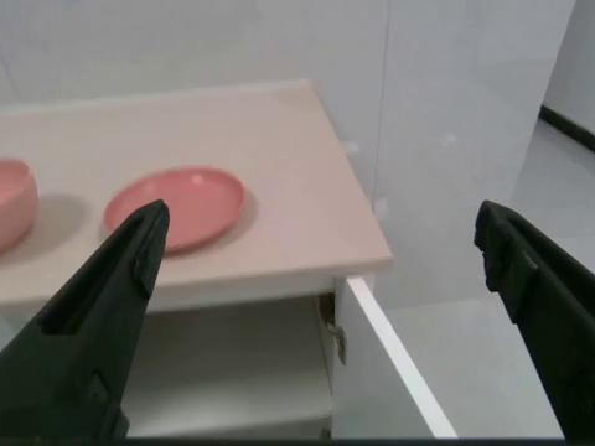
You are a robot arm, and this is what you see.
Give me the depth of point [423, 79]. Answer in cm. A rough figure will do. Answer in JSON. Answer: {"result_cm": 93}
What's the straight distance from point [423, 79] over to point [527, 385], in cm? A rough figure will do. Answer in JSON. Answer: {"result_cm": 84}
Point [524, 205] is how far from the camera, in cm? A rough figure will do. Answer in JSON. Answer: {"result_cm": 156}
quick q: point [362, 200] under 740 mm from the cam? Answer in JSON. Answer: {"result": true}
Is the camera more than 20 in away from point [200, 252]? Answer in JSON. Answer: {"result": false}
